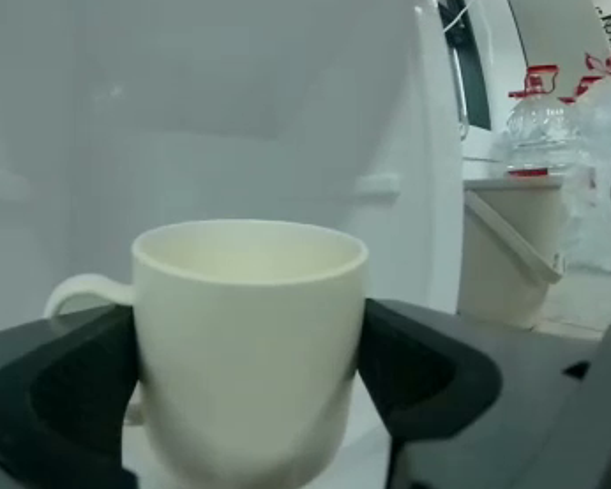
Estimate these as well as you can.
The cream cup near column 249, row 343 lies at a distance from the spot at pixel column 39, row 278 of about 21.1 centimeters.
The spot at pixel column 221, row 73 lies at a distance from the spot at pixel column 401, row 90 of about 14.1 centimeters.
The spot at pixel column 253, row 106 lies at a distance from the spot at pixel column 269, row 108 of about 1.4 centimeters.
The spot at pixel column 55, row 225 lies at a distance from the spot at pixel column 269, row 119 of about 20.2 centimeters.
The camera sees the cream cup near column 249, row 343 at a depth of 7.3 centimeters.
